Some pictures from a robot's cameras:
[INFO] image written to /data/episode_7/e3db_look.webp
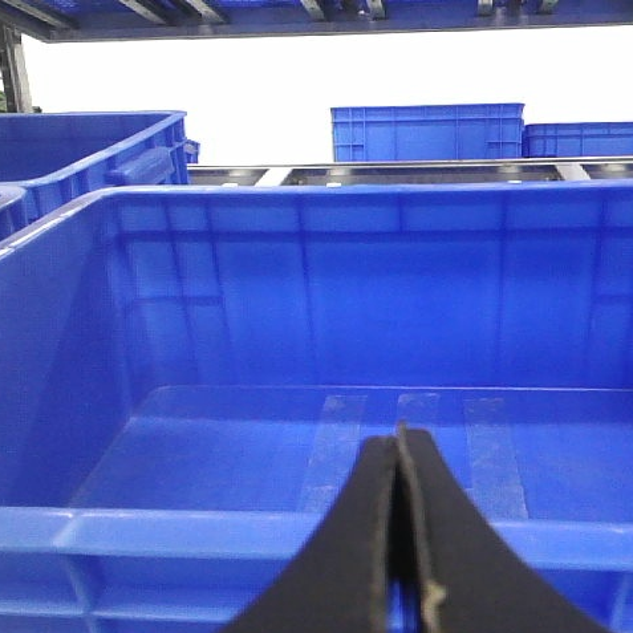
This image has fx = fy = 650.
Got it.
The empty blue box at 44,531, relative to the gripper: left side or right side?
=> The empty blue box at 44,531 is positioned to the gripper's left.
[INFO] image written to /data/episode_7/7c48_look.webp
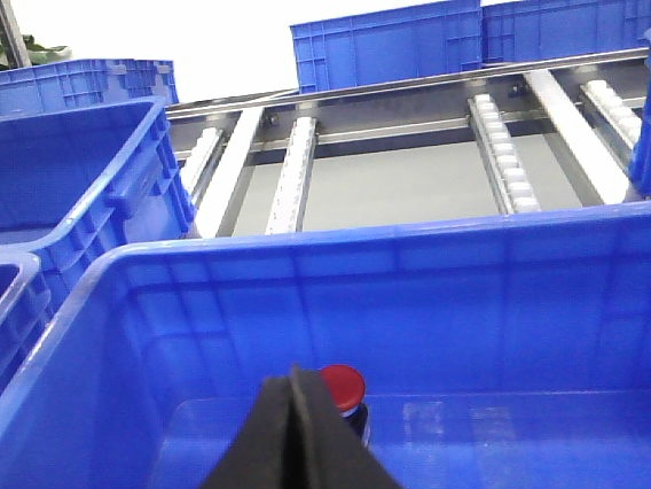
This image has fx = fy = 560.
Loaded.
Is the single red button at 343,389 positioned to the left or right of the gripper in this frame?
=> Relative to the gripper, the single red button at 343,389 is on the right.
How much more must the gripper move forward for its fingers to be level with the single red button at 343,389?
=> The along-axis distance from the fingertips to the single red button at 343,389 works out to 22.9 cm.
